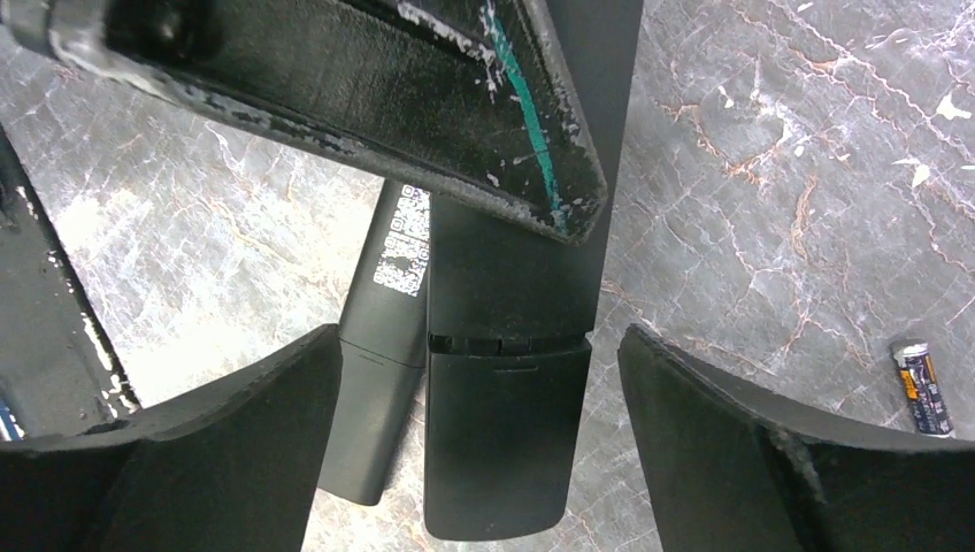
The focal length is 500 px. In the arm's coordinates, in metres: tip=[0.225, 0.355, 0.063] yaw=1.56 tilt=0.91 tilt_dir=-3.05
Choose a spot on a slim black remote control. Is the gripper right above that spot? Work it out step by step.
Slim black remote control: pixel (506, 460)
Where the gripper would land: (479, 333)
Offset right in the image ≈ 0.010 m
Offset up in the image ≈ -0.028 m
Image right, in the arm's axes = (cos(yaw), sin(yaw)) = (cos(1.56), sin(1.56)) = (0.011, 1.000)
Image up, in the arm's axes = (-sin(yaw), cos(yaw)) = (-1.000, 0.011)
Move = offset right × image right + offset up × image up = 0.010 × (0.011, 1.000) + (-0.028) × (-1.000, 0.011) = (0.028, 0.010) m
Target = tip + move = (0.225, 0.355) + (0.028, 0.010) = (0.253, 0.365) m
Distance to move = √(0.028² + 0.010²) = 0.030 m
Lined up (within 0.02 m)? 0.030 ≥ 0.02, so no
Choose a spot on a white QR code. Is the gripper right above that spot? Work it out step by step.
White QR code: pixel (402, 247)
Where the gripper would land: (479, 333)
Offset right in the image ≈ -0.036 m
Offset up in the image ≈ 0.029 m
Image right, in the arm's axes = (cos(yaw), sin(yaw)) = (cos(1.56), sin(1.56)) = (0.011, 1.000)
Image up, in the arm's axes = (-sin(yaw), cos(yaw)) = (-1.000, 0.011)
Move = offset right × image right + offset up × image up = -0.036 × (0.011, 1.000) + 0.029 × (-1.000, 0.011) = (-0.029, -0.036) m
Target = tip + move = (0.225, 0.355) + (-0.029, -0.036) = (0.196, 0.319) m
Distance to move = √((-0.029)² + (-0.036)²) = 0.046 m
Lined up (within 0.02 m)? 0.046 ≥ 0.02, so no
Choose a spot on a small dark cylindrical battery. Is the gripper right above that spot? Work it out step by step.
Small dark cylindrical battery: pixel (921, 388)
Where the gripper would land: (479, 333)
Offset right in the image ≈ 0.150 m
Offset up in the image ≈ -0.022 m
Image right, in the arm's axes = (cos(yaw), sin(yaw)) = (cos(1.56), sin(1.56)) = (0.011, 1.000)
Image up, in the arm's axes = (-sin(yaw), cos(yaw)) = (-1.000, 0.011)
Move = offset right × image right + offset up × image up = 0.150 × (0.011, 1.000) + (-0.022) × (-1.000, 0.011) = (0.024, 0.150) m
Target = tip + move = (0.225, 0.355) + (0.024, 0.150) = (0.249, 0.505) m
Distance to move = √(0.024² + 0.150²) = 0.152 m
Lined up (within 0.02 m)? 0.152 ≥ 0.02, so no
